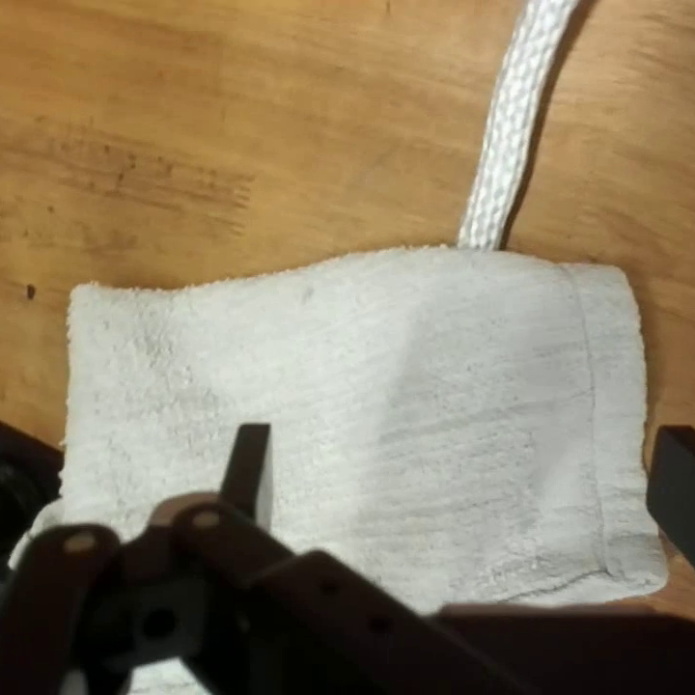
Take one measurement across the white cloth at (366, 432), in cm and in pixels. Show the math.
Real size: about 20.3 cm
Endpoints: (65, 450), (646, 417)
Size in the image = sqrt((646 - 65)^2 + (450 - 417)^2) = 582 px
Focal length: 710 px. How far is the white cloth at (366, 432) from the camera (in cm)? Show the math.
Depth = focal length * real size / size in the image = 710 * 20.3 / 582 = 24.8 cm
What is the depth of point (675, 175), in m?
0.194
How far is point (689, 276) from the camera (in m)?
0.198
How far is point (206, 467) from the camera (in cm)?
25.4
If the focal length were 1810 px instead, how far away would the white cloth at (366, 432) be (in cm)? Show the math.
Depth = focal length * real size / size in the image = 1810 * 20.3 / 582 = 63.1 cm
